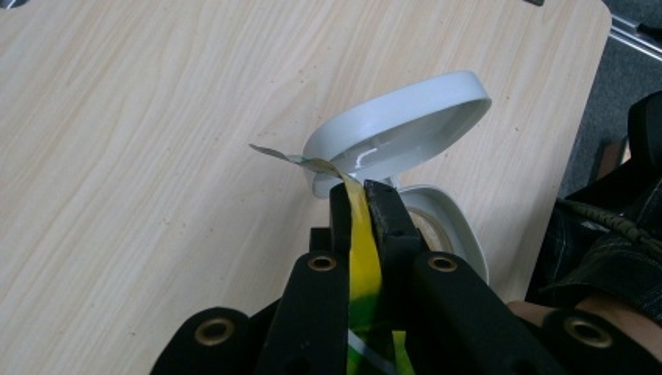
Prompt: Measure how much further back the surface at (483, 55) is relative to the surface at (108, 219). Use inches. Just the number.
Response: 2.1

Prompt: The yellow snack bag at (364, 257) nearer to the lens than the surface at (267, 69)? Write 1 for yes and 0 for no.
Response: 1

Prompt: For this image, determine the depth of the surface at (242, 41). Use inches. Just the number.
Response: 11.8

Prompt: Compare the surface at (547, 246) with the surface at (654, 133): which one is closer to the camera?
Response: surface at (654, 133)

Prompt: Tell me the distance from the viewpoint to the surface at (497, 178). Use inches. Just the number.
Response: 11.6

Prompt: In the actual world, the surface at (108, 219) is how far from the yellow snack bag at (364, 257), in inches? Just the number.
Response: 10.0

Prompt: How far does the surface at (483, 55) sit from the surface at (497, 178), in inches? Just the number.
Response: 4.7

